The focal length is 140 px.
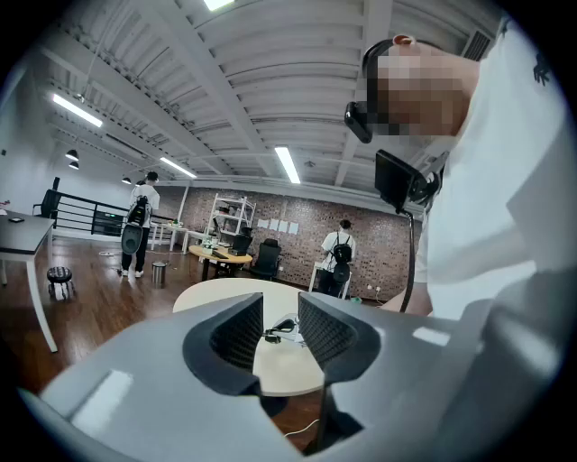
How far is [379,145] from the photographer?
1395 mm

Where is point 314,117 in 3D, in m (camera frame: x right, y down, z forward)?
(0.318, -1.293, 1.298)

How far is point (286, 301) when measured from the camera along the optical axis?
765 millimetres

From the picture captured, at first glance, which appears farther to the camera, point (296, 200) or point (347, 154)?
point (296, 200)

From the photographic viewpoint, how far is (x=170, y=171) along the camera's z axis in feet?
10.636

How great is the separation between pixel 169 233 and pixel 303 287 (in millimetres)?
3917

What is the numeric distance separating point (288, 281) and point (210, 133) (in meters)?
3.167

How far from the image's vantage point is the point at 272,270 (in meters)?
2.358

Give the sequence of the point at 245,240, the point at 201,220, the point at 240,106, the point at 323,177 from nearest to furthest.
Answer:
the point at 240,106
the point at 245,240
the point at 323,177
the point at 201,220

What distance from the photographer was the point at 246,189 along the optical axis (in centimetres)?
309.5

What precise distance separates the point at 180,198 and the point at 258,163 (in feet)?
9.047

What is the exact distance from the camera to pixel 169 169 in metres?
3.057

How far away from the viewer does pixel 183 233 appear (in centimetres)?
343.4

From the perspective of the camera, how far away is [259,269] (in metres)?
2.286

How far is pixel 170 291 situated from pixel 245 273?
4.529 feet

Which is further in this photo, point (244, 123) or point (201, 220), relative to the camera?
point (201, 220)

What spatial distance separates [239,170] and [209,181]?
3.204 feet

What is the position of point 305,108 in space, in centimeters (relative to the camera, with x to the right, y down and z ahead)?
(20.4, -132.8, 119.9)

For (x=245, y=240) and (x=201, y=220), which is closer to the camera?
(x=245, y=240)

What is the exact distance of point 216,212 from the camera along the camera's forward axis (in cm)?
275.2

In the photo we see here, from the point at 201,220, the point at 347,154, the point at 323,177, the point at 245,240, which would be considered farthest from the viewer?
the point at 201,220

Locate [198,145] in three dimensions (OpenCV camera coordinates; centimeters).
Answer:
(-164.2, -158.0, 206.2)

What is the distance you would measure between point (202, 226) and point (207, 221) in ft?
0.708
